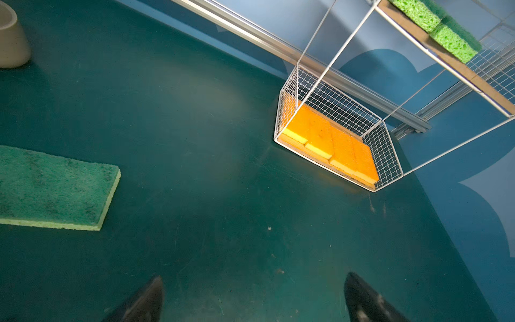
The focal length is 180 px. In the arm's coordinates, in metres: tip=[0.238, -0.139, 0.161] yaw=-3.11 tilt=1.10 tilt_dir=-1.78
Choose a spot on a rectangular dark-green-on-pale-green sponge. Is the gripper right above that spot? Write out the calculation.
Rectangular dark-green-on-pale-green sponge: pixel (56, 191)
Spot straight below the gripper: (199, 283)
Error right in the picture ≈ -0.160 m
Error up in the picture ≈ 0.074 m
Picture right, in the arm's axes = (cos(yaw), sin(yaw)) = (cos(-3.11), sin(-3.11)) = (-1.000, -0.032)
Picture up, in the arm's axes = (-sin(yaw), cos(yaw)) = (0.032, -1.000)
Move = error right * picture right + error up * picture up = -0.160 * (-1.000, -0.032) + 0.074 * (0.032, -1.000) = (0.162, -0.069) m
New position = tip + move = (0.238, -0.139) + (0.162, -0.069) = (0.400, -0.208) m
Length of the move = sqrt(0.162^2 + (-0.069)^2) = 0.176 m
Lined up (within 0.02 m)? 0.176 >= 0.02, so no
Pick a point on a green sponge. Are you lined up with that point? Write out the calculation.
Green sponge: pixel (449, 34)
Spot straight below the gripper: (199, 283)
Error right in the picture ≈ 0.211 m
Error up in the picture ≈ 0.237 m
Picture right, in the arm's axes = (cos(yaw), sin(yaw)) = (cos(-3.11), sin(-3.11)) = (-1.000, -0.032)
Picture up, in the arm's axes = (-sin(yaw), cos(yaw)) = (0.032, -1.000)
Move = error right * picture right + error up * picture up = 0.211 * (-1.000, -0.032) + 0.237 * (0.032, -1.000) = (-0.203, -0.244) m
New position = tip + move = (0.238, -0.139) + (-0.203, -0.244) = (0.035, -0.383) m
Length of the move = sqrt((-0.203)^2 + (-0.244)^2) = 0.317 m
Lined up (within 0.02 m)? 0.317 >= 0.02, so no
